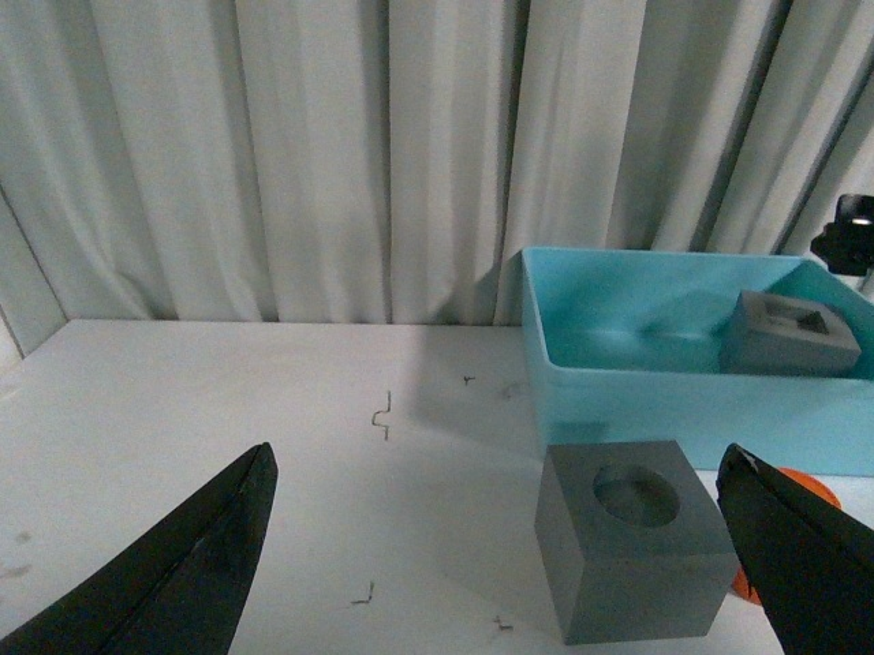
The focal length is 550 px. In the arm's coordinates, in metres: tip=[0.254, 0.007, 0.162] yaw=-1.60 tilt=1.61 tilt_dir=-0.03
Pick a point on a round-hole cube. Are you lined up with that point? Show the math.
Round-hole cube: at (628, 557)
Spot straight below the gripper: below the picture
Error right in the picture ≈ 0.100 m
Error up in the picture ≈ 0.121 m
Picture right, in the arm's axes = (cos(yaw), sin(yaw)) = (cos(-1.60), sin(-1.60)) = (-0.029, -1.000)
Picture up, in the arm's axes = (-sin(yaw), cos(yaw)) = (1.000, -0.029)
Move = error right * picture right + error up * picture up = 0.100 * (-0.029, -1.000) + 0.121 * (1.000, -0.029) = (0.118, -0.104) m
Target = tip + move = (0.254, 0.007) + (0.118, -0.104) = (0.372, -0.097) m
Length of the move = sqrt(0.118^2 + (-0.104)^2) = 0.157 m
Lined up (within 0.02 m)? 0.157 >= 0.02, so no
